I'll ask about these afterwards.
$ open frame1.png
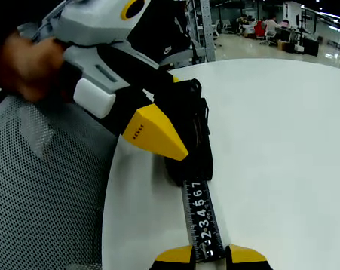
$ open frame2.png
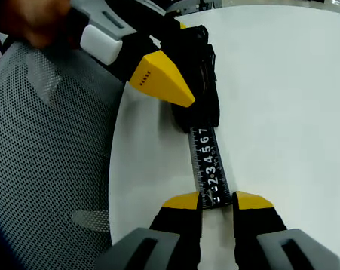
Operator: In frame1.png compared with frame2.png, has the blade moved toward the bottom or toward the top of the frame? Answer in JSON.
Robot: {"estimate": "toward the bottom"}
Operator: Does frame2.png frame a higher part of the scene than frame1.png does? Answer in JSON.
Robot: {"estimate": "no"}
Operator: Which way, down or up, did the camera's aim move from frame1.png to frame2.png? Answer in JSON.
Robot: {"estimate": "down"}
